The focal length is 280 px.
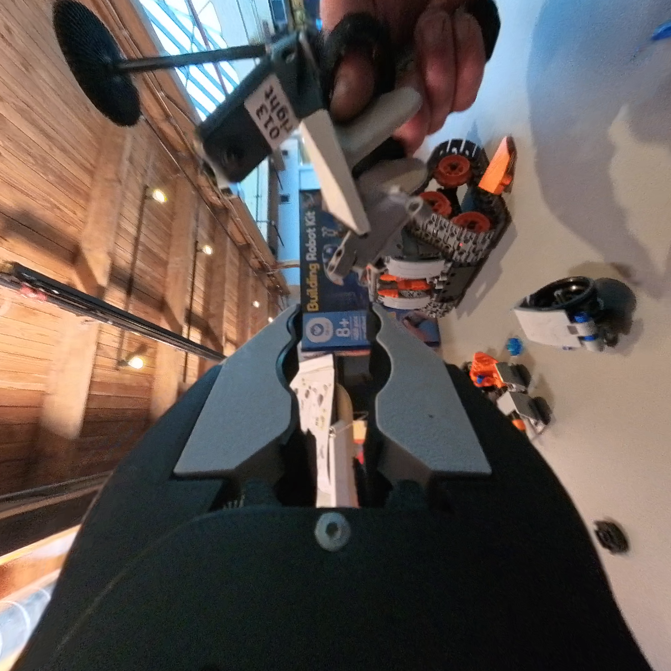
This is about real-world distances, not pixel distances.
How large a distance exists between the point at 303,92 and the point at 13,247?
3275mm

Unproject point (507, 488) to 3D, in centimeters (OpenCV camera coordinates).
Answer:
(3.6, 3.2, 5.9)

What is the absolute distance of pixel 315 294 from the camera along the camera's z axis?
477 millimetres

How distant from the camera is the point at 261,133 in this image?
0.713 feet

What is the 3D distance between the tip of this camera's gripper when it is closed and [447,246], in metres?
0.17

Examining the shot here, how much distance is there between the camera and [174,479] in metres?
0.06

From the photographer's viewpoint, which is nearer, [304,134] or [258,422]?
[258,422]

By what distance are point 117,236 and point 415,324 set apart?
3.94 m

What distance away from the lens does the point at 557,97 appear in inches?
7.10

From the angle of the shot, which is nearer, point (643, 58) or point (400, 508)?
point (400, 508)

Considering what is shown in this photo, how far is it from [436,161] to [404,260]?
114 mm

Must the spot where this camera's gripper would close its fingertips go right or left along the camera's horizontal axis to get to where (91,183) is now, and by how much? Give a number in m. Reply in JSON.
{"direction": "left", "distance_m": 2.528}

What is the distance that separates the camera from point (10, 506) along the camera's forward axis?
1799 mm

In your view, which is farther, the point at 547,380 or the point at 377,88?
the point at 547,380

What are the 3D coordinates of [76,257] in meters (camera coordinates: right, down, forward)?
(-2.478, -0.747, 2.692)

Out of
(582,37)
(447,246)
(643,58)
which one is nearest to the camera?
(643,58)

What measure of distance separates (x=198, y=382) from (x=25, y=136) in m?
3.77

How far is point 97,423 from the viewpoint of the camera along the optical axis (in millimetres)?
2786

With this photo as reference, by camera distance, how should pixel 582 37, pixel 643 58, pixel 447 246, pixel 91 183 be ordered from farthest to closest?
pixel 91 183 → pixel 447 246 → pixel 582 37 → pixel 643 58

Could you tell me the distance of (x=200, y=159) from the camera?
14.932 feet

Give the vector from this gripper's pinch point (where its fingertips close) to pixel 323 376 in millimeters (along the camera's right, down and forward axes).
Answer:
(-19, 81, 297)

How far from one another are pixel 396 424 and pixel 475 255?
242mm

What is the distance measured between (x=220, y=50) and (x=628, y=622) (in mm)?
1820

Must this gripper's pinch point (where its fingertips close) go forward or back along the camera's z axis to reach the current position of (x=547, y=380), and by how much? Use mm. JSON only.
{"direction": "forward", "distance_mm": 55}

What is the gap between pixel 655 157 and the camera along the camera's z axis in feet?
0.42

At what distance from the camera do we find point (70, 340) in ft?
8.06

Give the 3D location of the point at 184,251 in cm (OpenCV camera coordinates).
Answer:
(-220.6, -122.2, 410.9)
